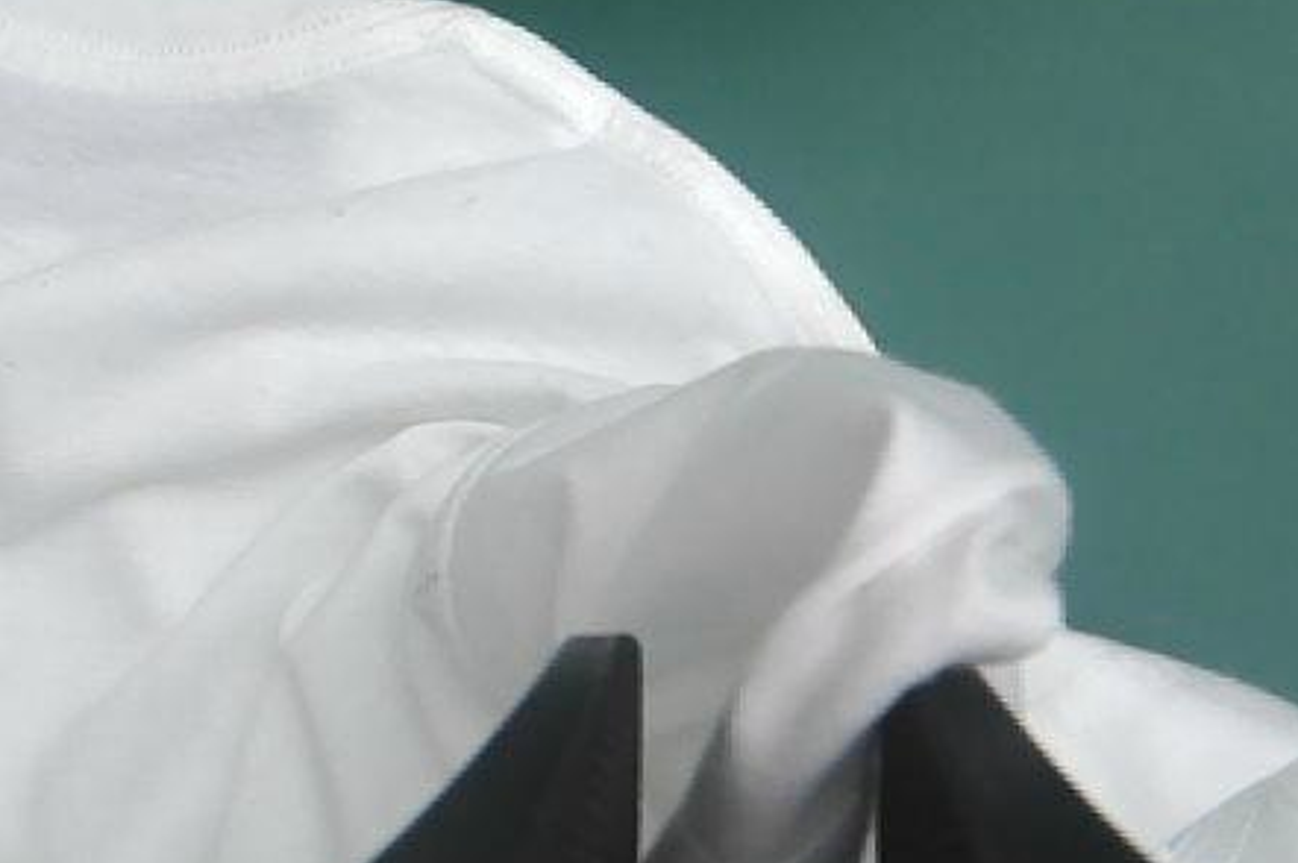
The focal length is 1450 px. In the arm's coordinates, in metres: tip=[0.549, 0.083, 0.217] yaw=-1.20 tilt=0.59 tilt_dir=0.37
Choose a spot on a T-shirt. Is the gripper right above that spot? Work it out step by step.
T-shirt: pixel (295, 356)
Where the gripper would land: (761, 740)
Error right in the picture ≈ -0.075 m
Error up in the picture ≈ 0.057 m
Picture right, in the arm's axes = (cos(yaw), sin(yaw)) = (cos(-1.20), sin(-1.20)) = (0.362, -0.932)
Picture up, in the arm's axes = (-sin(yaw), cos(yaw)) = (0.932, 0.362)
Move = error right × picture right + error up × picture up = -0.075 × (0.362, -0.932) + 0.057 × (0.932, 0.362) = (0.026, 0.091) m
Goal = tip + move = (0.549, 0.083) + (0.026, 0.091) = (0.575, 0.174) m
Distance to move = √(0.026² + 0.091²) = 0.095 m
Lined up (within 0.02 m)? 0.095 ≥ 0.02, so no
